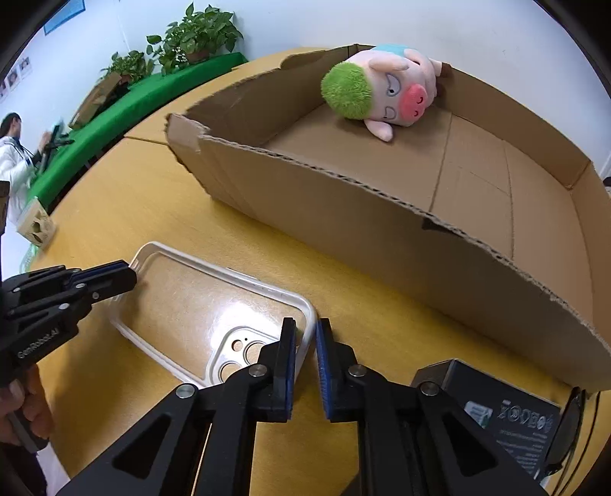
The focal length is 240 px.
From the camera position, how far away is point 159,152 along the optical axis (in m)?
0.254

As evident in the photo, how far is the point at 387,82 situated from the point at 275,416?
0.248 metres

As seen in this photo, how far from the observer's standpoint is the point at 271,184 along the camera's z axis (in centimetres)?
9.9

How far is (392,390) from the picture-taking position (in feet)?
0.218

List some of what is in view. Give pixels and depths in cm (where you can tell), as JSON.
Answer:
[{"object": "plush pig", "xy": [382, 92], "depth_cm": 16.4}, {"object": "black adapter", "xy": [496, 405]}]

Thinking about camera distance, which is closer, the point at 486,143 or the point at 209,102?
the point at 209,102

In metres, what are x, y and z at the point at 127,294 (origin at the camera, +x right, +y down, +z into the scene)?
(-0.141, 0.025, 0.149)

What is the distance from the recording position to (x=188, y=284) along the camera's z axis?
148mm

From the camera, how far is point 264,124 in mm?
198

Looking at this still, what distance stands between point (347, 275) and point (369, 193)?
0.085m

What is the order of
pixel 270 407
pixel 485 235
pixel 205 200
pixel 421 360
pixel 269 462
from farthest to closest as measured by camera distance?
pixel 205 200, pixel 485 235, pixel 421 360, pixel 269 462, pixel 270 407

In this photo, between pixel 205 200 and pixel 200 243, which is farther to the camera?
pixel 205 200

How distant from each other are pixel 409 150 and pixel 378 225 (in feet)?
0.569

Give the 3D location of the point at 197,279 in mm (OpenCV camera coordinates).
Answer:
(-72, 11, 149)

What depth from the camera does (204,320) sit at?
5.37 inches

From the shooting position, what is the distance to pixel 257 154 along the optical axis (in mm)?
81

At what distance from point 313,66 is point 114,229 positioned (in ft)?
0.946

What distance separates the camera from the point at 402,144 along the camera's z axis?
0.198 m
